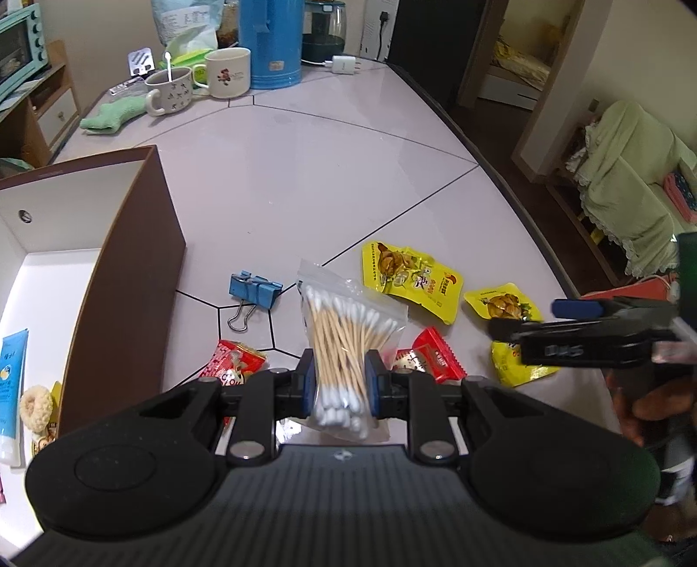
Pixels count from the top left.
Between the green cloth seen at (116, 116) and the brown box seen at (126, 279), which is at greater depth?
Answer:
the green cloth
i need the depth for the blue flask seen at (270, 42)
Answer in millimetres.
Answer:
approx. 460 mm
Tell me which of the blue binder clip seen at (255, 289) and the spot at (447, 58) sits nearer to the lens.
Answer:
the blue binder clip seen at (255, 289)
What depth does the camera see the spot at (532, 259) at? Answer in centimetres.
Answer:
approx. 35.9 cm
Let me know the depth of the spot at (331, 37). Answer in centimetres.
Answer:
approx. 59.6 cm
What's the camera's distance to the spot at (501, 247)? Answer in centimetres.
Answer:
approx. 36.3 cm
